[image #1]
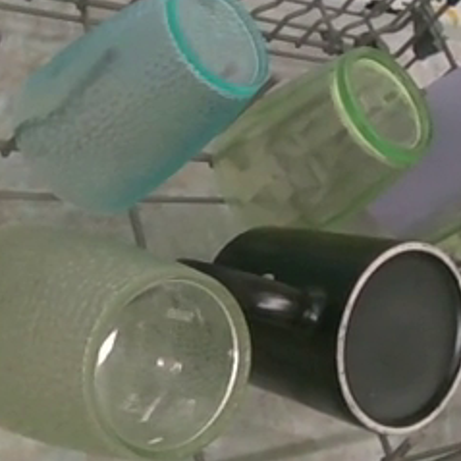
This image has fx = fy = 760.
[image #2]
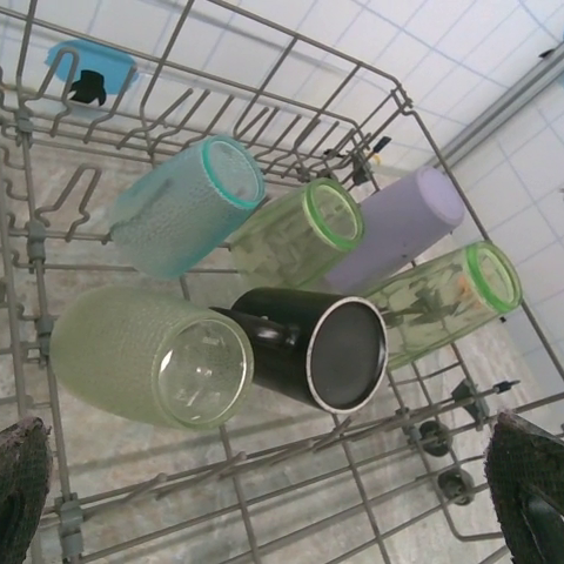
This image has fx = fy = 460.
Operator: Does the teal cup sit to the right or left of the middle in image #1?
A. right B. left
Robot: B. left
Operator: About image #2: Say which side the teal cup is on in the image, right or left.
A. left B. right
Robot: A. left
